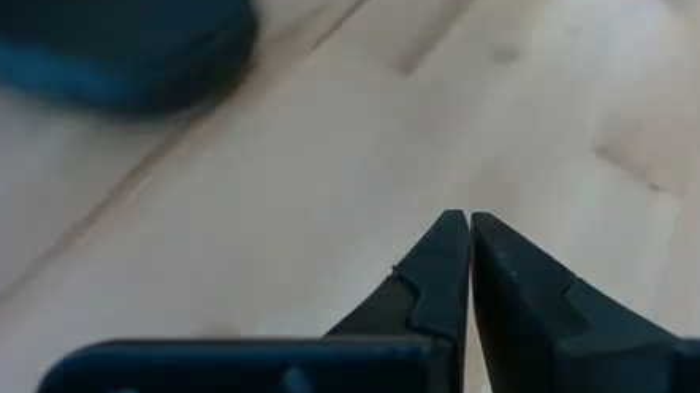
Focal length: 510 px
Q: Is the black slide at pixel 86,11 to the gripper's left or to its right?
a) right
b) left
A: b
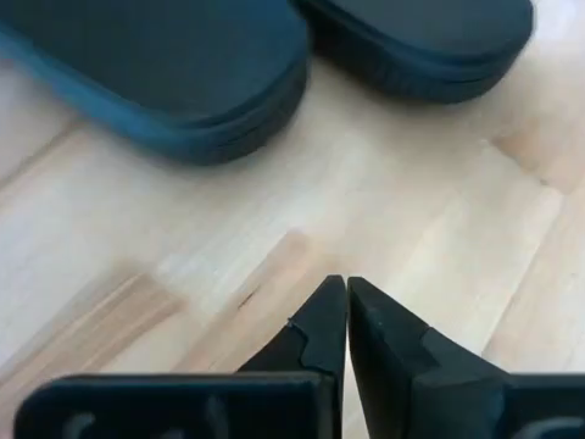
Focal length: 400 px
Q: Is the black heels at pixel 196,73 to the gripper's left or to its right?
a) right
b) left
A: b
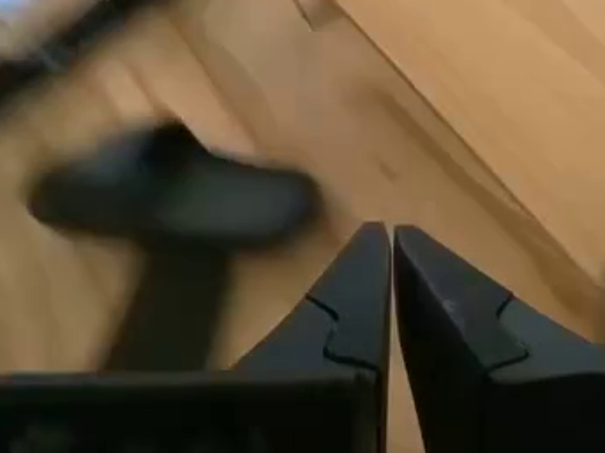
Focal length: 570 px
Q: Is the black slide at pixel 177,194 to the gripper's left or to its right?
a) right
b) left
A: b
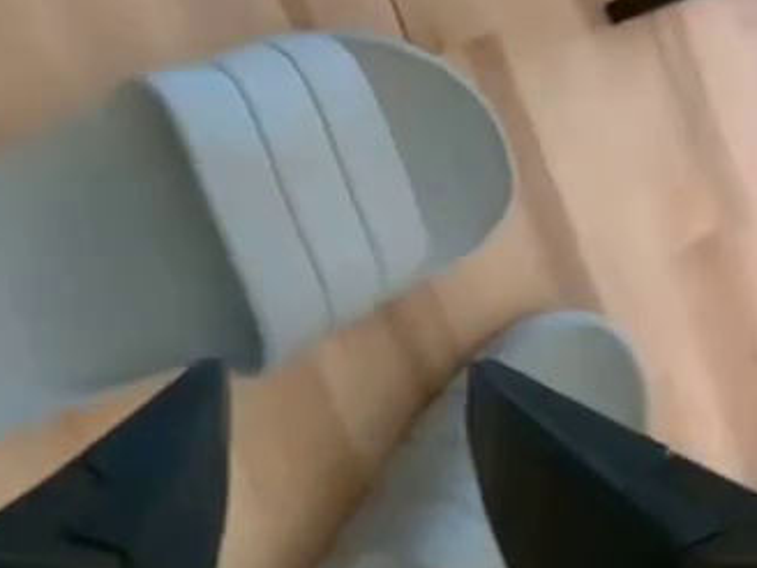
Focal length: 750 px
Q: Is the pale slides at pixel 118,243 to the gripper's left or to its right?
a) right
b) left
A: b
